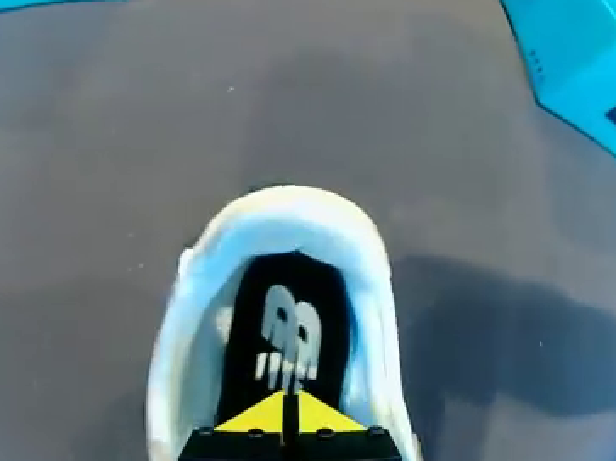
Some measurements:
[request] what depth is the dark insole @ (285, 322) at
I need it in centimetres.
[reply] 11.2 centimetres
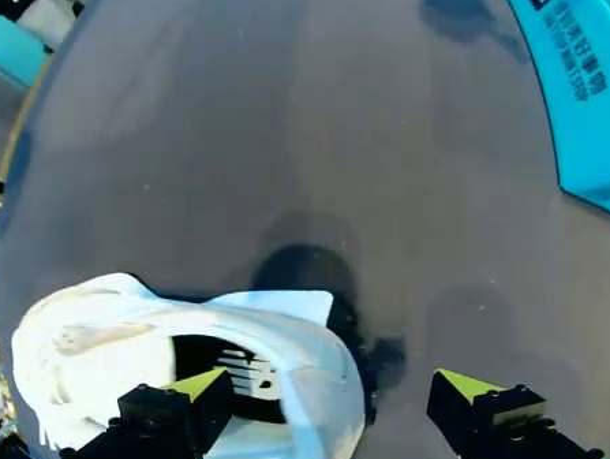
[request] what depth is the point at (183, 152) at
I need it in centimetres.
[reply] 20.6 centimetres
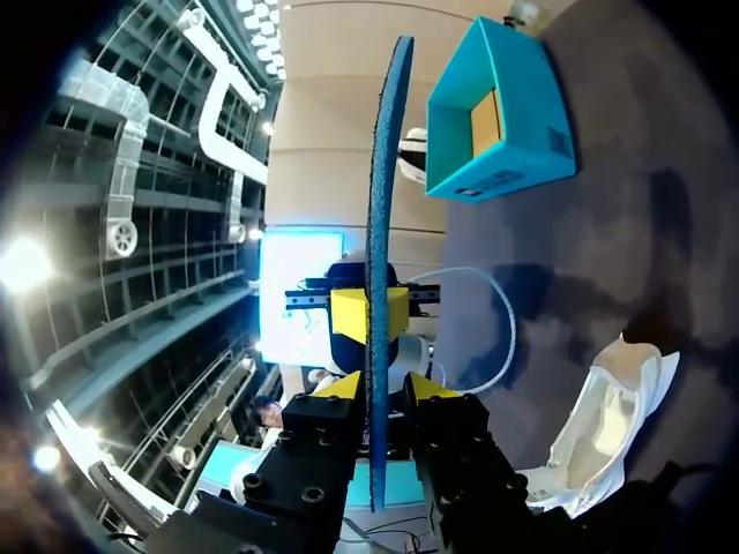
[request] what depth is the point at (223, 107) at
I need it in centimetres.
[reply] 369.0 centimetres
